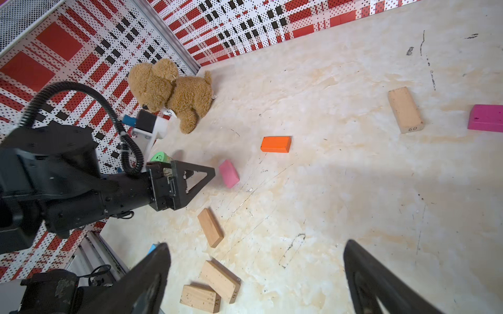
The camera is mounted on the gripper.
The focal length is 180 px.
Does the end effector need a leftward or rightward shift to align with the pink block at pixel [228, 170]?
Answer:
left
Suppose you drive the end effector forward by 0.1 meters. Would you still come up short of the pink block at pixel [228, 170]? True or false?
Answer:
true
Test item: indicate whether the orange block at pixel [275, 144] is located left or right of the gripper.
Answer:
right
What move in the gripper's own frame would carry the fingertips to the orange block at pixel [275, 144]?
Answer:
0.043 meters right, 0.058 meters down, 0.271 meters forward
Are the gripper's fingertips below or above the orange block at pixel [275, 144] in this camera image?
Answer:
below
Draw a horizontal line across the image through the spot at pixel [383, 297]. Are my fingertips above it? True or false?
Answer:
true
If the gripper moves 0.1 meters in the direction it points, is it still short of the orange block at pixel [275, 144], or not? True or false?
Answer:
true
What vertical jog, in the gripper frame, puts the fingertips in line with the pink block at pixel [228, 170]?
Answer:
0.124 meters down
